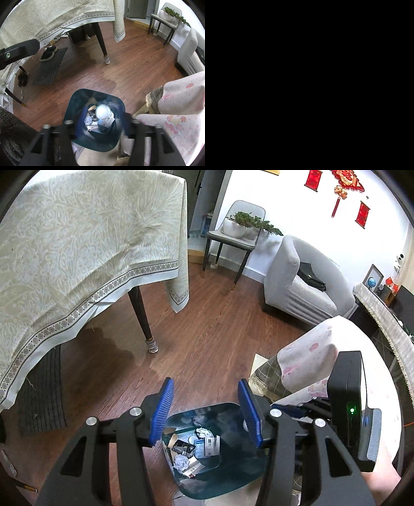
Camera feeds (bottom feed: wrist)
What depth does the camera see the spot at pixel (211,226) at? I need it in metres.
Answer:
1.394 metres, roughly.
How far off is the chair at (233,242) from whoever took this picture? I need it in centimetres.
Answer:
The camera is 105.4 centimetres from the chair at (233,242).
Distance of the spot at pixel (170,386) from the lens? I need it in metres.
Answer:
The depth is 0.113 metres.
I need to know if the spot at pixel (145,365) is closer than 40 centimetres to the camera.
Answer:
No.
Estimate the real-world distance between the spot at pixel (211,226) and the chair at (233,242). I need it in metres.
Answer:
About 0.607 metres.
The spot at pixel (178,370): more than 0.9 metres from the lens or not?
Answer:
No.
